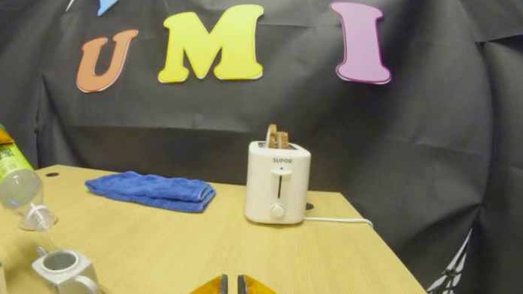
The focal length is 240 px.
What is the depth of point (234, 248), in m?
0.390
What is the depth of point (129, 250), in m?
0.346
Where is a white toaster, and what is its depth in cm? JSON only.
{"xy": [279, 166], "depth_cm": 45.3}
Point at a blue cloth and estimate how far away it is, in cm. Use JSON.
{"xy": [179, 194], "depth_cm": 57.6}
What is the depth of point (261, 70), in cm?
64.1
